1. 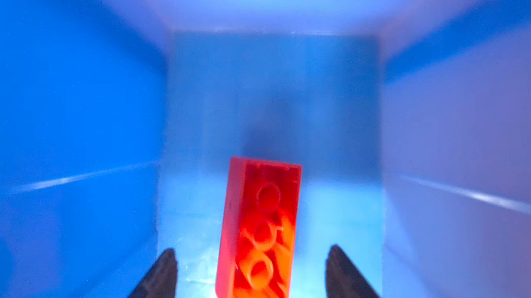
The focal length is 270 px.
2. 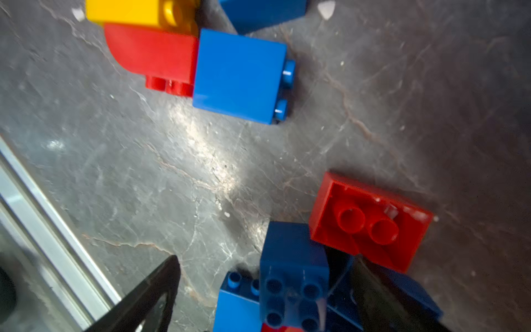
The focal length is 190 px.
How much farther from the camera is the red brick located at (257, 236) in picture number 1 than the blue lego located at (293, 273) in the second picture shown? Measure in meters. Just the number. 0.035
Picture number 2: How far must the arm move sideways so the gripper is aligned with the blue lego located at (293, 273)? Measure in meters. 0.015 to the right
